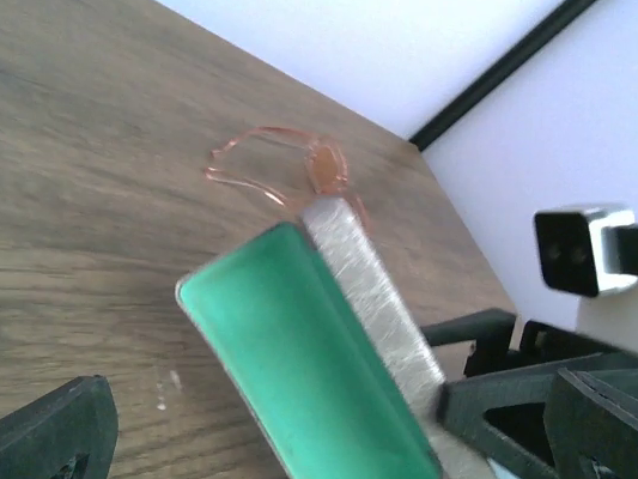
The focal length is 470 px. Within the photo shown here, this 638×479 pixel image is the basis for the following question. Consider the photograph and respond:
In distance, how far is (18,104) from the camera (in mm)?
294

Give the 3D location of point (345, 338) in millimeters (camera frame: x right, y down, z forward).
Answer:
(11, 41, 195)

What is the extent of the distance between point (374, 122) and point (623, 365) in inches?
26.74

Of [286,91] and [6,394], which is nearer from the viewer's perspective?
[6,394]

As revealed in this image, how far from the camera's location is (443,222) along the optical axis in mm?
734

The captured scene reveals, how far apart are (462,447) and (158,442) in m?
0.144

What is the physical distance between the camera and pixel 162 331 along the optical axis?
268 millimetres

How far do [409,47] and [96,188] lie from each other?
596 millimetres

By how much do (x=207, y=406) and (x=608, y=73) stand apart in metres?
0.799

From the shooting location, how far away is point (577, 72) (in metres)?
0.771

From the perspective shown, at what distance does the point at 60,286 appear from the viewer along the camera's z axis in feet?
0.793

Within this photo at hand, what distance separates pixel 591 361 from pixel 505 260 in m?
0.651

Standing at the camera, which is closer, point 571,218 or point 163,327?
point 571,218

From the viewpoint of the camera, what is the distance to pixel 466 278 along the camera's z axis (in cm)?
65.2

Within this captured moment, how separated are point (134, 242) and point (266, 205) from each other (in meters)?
0.148

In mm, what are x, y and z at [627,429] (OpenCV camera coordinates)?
(47, 29, 70)

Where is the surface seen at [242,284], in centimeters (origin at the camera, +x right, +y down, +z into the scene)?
(-3.2, 1.8, 19.5)

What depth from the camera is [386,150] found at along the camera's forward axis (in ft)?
2.493

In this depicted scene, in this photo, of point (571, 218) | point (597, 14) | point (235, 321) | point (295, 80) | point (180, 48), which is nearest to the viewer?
point (235, 321)

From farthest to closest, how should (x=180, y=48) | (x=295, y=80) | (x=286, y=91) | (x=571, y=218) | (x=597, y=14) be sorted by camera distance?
1. (x=597, y=14)
2. (x=295, y=80)
3. (x=286, y=91)
4. (x=180, y=48)
5. (x=571, y=218)

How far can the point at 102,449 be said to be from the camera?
93mm

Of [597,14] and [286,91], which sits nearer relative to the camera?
[286,91]

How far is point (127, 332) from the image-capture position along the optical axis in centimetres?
25.3
